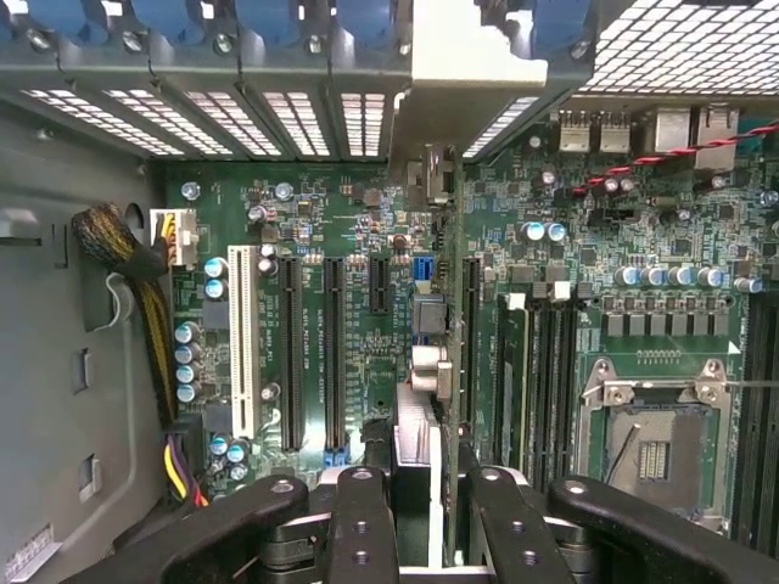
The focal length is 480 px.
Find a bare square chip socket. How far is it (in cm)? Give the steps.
Position in the image: (651, 451)
Endpoints: (578, 437), (727, 444)
Apparent span = sqrt((727 - 578)^2 + (444 - 437)^2) = 149 px
Real span: about 7.7 cm
Depth = focal length * real span / apparent span = 480 * 7.7 / 149 = 24.8 cm
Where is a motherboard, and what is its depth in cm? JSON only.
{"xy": [366, 232], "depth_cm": 22.1}
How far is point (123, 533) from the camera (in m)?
0.168
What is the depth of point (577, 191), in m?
0.205
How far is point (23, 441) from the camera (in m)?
0.137
